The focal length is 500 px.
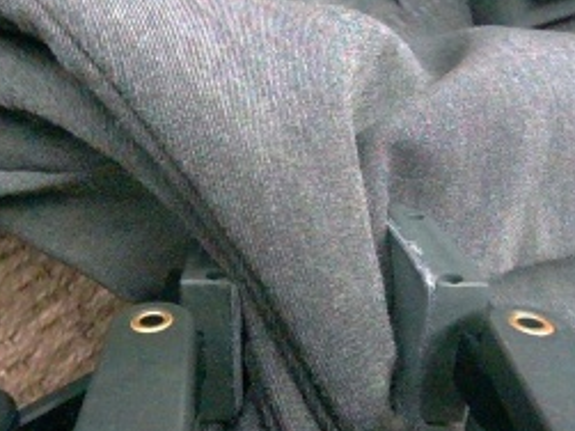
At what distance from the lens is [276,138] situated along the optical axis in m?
0.07

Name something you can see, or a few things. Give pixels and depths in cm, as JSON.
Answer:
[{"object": "cloth", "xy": [523, 145], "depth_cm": 11.4}]

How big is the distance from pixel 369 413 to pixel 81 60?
0.07m

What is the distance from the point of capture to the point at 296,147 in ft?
0.24

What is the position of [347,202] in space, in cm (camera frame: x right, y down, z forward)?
(0.9, -0.2, 7.7)

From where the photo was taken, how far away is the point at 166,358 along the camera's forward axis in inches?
2.45

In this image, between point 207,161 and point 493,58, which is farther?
point 493,58

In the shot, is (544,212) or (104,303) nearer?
(544,212)

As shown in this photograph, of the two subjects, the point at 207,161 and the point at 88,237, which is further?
the point at 88,237

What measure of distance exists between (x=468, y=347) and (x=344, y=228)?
0.083 ft

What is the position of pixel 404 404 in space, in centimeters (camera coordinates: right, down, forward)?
(1.9, 3.1, 8.2)

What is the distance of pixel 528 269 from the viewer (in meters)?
0.13

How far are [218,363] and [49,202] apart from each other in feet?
0.16

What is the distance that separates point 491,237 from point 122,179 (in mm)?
83

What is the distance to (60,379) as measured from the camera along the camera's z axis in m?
0.18

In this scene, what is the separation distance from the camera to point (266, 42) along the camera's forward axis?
0.253 ft

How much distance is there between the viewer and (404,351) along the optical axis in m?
0.08

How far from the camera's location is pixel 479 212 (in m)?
0.12
